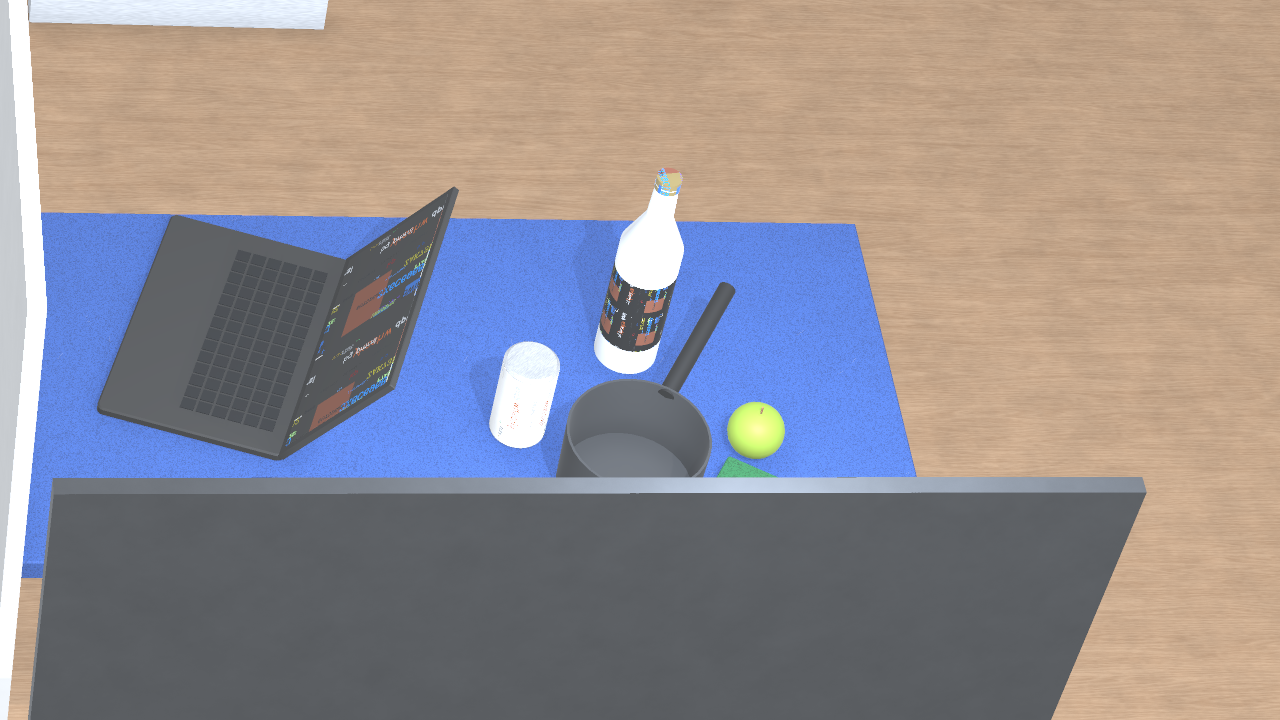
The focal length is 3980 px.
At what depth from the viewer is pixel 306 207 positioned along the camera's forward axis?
5.871 meters

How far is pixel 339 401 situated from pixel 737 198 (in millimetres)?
1613

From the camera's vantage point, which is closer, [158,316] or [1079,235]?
[158,316]

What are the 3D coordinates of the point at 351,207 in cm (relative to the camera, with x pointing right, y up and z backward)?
(-42.6, 22.5, -588.7)

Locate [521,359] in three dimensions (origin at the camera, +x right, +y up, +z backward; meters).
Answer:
(-0.136, 0.001, -4.587)

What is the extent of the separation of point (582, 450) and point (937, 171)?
162.7 centimetres

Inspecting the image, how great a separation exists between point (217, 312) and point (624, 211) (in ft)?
4.512

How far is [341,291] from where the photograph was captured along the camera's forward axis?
473.9cm

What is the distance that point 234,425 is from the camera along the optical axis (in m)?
4.591

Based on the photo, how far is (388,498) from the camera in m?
3.839

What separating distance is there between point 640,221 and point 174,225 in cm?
58.2

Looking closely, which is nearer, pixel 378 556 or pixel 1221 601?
pixel 378 556

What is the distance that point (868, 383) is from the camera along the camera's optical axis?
4826 mm

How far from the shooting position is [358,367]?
455.1cm

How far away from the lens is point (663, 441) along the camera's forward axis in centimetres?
469.0

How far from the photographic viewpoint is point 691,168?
19.900 feet
